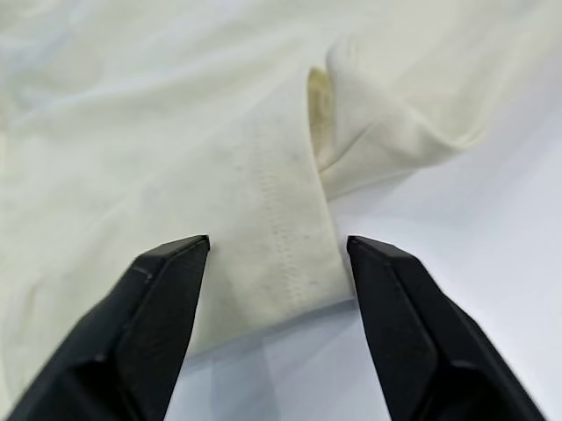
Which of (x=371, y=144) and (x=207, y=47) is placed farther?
(x=207, y=47)

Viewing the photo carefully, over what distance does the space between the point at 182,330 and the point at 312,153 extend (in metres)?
0.070

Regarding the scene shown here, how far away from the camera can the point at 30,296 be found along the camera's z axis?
119 mm

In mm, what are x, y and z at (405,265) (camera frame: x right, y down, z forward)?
(31, 10, 68)

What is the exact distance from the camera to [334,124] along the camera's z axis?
0.095 meters

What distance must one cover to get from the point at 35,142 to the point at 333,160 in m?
0.178

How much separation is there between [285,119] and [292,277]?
5.7 cm

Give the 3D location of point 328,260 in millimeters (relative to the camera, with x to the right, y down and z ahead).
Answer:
(16, 12, 90)

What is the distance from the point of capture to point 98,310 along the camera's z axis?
2.25 inches

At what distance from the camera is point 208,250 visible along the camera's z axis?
0.318ft

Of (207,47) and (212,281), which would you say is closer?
(212,281)

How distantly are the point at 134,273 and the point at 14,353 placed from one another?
0.347 feet

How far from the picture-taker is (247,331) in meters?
0.097

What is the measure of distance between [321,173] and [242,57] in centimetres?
7.9

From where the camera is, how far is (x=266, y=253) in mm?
94

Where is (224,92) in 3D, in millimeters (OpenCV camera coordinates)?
(-28, -64, 130)

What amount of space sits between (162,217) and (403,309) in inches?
3.82

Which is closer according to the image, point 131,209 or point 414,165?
point 414,165

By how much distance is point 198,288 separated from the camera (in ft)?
0.300

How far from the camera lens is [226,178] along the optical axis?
104 millimetres

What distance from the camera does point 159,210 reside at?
115 millimetres
